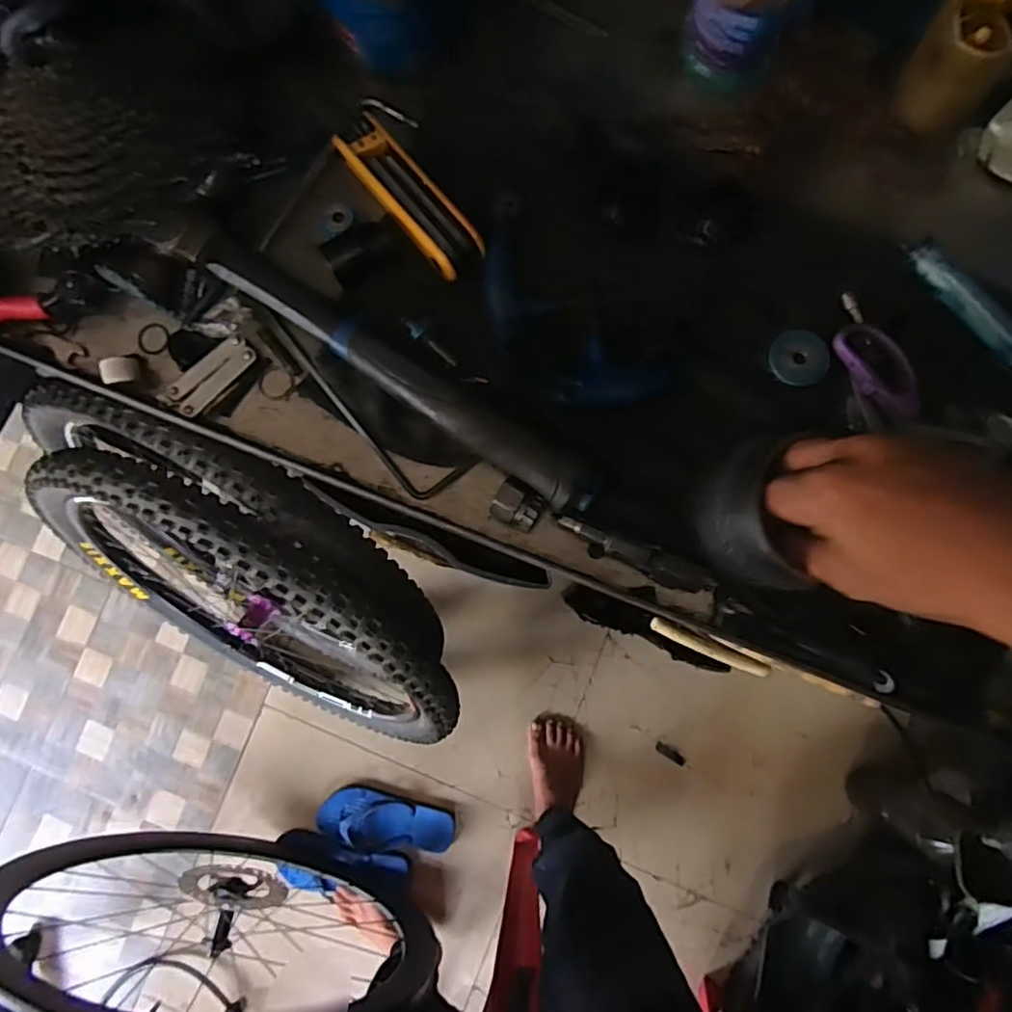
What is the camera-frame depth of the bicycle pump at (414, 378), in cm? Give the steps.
Opposite edges: (210, 240), (591, 500)
True span parallel to the image plane ≈ 29.6 cm
Span in pixels = √((591 − 210)² + (500 − 240)²) = 461 px
Focal length ≈ 600 px
Depth = focal length × true span / span in pixels = 600 × 29.6 / 461 = 38.5 cm
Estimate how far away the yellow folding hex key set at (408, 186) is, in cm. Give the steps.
Opposite edges: (349, 128), (472, 268)
True span parallel to the image plane ≈ 12.5 cm
Span in pixels = √((472 − 349)² + (268 − 128)²) = 186 px
Depth = focal length × true span / span in pixels = 600 × 12.5 / 186 = 40.3 cm
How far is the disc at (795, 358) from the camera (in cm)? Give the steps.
Opposite edges: (767, 358), (831, 358)
True span parallel to the image plane ≈ 4.1 cm
Span in pixels = 831 − 767 = 64 px
Depth = focal length × true span / span in pixels = 600 × 4.1 / 64 = 38.4 cm
